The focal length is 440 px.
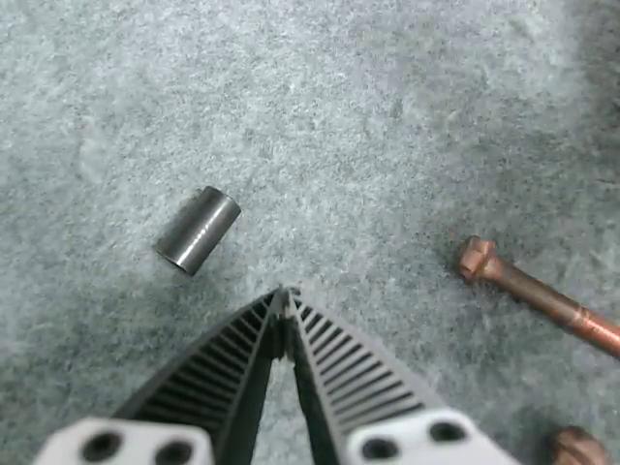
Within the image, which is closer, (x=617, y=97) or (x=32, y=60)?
(x=617, y=97)

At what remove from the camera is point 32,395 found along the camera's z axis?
16.5 centimetres

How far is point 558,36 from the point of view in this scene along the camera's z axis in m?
0.212

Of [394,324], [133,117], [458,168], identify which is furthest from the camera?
[133,117]

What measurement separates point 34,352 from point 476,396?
16.8 cm

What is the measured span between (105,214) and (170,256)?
0.046 meters

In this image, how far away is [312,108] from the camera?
0.206 meters

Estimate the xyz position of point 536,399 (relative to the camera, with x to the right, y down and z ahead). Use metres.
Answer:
(0.079, 0.058, 0.154)

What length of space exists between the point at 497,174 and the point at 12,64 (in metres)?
0.249

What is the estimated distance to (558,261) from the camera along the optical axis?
0.562 feet

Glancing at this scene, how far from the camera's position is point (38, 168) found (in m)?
0.204

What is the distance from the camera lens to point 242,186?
19.3 centimetres

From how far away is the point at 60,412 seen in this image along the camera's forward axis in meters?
0.163

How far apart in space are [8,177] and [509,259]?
8.79 inches

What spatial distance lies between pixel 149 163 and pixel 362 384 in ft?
0.504

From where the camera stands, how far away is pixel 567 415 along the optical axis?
151mm

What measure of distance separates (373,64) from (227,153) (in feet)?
0.274

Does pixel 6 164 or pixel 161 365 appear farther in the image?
pixel 6 164

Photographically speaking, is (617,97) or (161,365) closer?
(161,365)

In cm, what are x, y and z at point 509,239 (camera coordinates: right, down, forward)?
(8.0, 0.3, 17.6)

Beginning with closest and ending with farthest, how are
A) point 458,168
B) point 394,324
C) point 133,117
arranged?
point 394,324
point 458,168
point 133,117

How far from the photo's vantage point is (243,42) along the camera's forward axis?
224 mm

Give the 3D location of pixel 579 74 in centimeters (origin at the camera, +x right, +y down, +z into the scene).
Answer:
(12.5, -7.4, 20.3)
